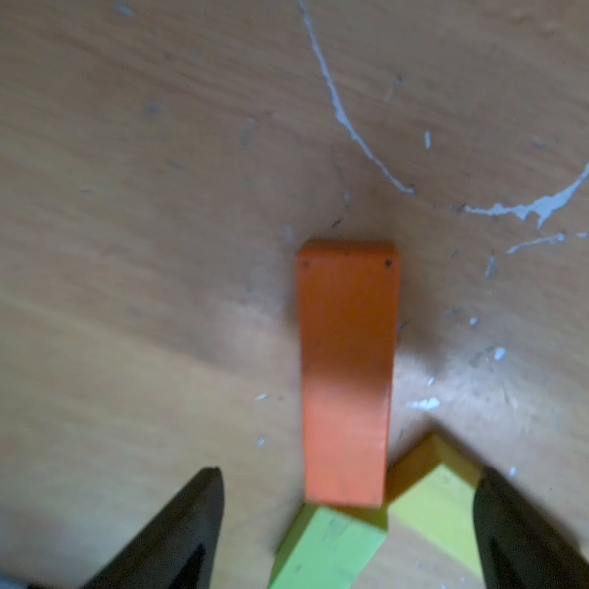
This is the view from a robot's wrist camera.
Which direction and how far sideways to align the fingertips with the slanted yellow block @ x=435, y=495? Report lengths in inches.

1.3 to the right

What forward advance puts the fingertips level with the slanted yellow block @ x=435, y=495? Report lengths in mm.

15

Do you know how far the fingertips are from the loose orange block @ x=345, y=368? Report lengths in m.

0.031

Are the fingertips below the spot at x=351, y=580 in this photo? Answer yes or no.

no

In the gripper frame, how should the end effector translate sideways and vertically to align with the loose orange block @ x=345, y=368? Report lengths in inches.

0.1 to the right, 1.0 up

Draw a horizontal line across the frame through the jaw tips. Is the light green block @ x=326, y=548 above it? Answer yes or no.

no

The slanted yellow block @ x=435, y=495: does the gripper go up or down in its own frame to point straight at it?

down

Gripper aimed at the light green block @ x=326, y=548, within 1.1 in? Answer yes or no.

no

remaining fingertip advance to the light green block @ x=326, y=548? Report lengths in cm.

1.2

